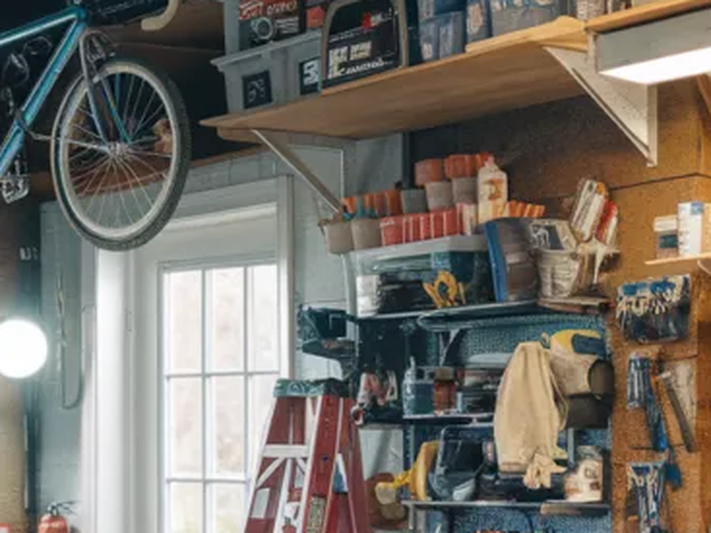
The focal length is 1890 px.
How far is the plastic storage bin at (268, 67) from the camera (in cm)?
567.2
